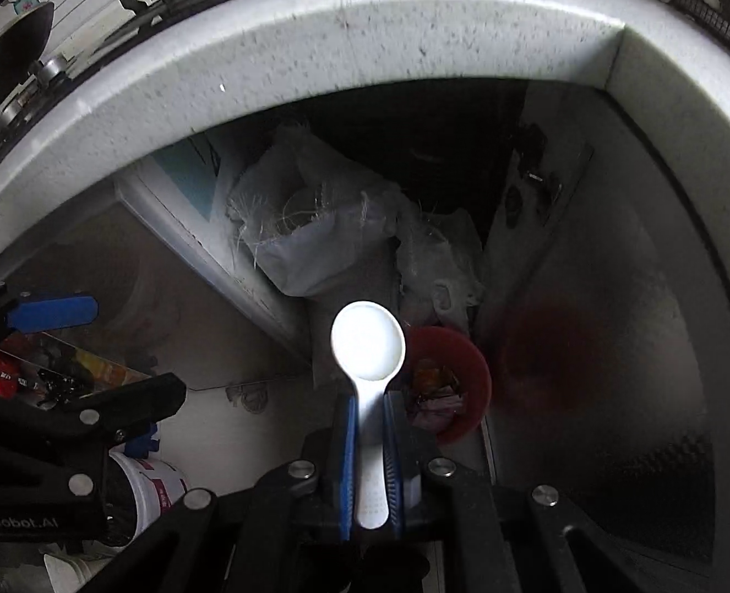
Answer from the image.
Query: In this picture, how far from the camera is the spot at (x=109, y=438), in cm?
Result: 7.6 cm.
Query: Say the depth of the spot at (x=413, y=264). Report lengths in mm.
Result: 536 mm.
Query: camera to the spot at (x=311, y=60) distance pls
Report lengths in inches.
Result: 4.7 in.
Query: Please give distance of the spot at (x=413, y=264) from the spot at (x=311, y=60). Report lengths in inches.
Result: 17.0 in.
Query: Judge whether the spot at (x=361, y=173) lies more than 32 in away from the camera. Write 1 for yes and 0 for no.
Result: 0
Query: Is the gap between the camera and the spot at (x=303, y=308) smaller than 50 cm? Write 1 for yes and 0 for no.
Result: 0
